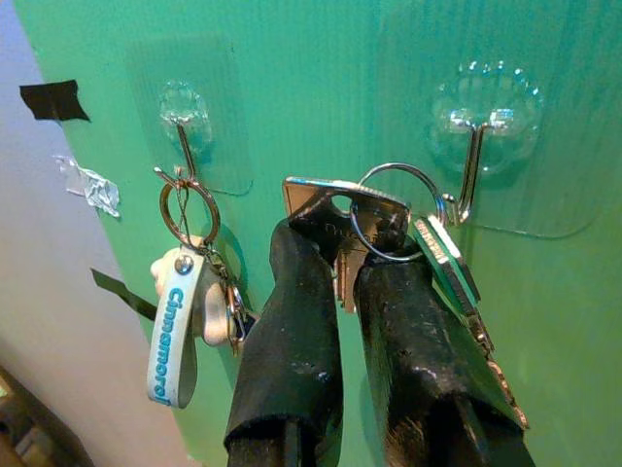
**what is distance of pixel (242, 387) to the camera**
0.06 m

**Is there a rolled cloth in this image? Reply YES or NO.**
NO

